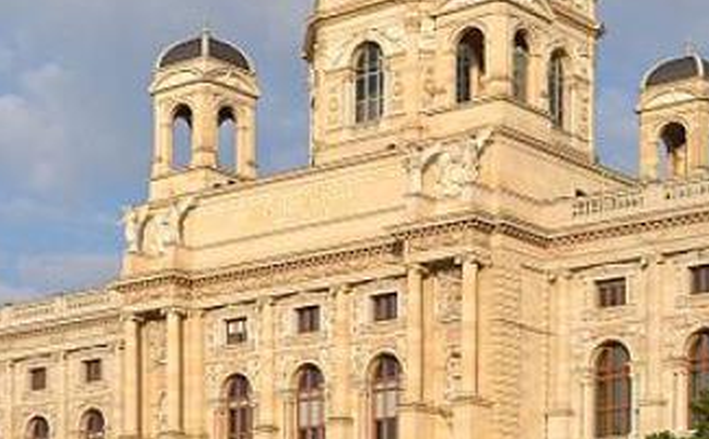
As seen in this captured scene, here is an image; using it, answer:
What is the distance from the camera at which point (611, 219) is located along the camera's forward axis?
7173 centimetres

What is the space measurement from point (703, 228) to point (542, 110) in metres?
9.61

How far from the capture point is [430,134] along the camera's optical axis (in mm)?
75535

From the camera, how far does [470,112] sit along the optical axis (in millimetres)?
74141

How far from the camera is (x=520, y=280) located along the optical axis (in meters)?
72.3

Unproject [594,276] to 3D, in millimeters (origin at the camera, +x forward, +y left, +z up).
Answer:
(72503, -8424, -2006)

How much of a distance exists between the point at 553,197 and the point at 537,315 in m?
4.62

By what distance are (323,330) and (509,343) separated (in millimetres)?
8569

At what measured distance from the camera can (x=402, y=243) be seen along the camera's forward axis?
240 feet

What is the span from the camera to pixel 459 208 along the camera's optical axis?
7091 centimetres

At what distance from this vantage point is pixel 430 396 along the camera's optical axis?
70.9 metres

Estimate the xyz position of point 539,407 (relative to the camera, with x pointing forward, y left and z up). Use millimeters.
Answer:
(72472, -6537, -6629)

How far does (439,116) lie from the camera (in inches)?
2973

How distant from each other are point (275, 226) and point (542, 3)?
13107 mm

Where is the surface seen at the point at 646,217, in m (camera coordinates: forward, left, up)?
(70.73, -9.98, 0.06)

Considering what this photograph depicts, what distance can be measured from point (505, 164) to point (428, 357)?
24.3 feet

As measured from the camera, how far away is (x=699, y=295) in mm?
69669

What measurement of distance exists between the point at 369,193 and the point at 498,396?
9.88m
